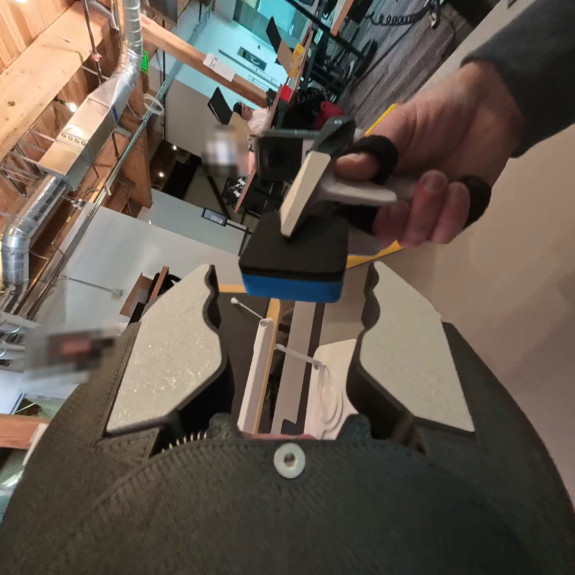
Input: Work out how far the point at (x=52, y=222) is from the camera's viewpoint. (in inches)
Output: roughly 137.9 inches
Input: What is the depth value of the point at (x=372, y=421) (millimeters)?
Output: roughly 70 millimeters
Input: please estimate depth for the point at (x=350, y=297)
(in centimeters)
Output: roughly 52.2 centimeters
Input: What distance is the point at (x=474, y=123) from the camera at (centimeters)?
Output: roughly 17.1 centimeters
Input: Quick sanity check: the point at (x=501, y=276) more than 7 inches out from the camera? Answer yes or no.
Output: yes
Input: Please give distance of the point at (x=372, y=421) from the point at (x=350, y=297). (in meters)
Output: roughly 0.466 meters
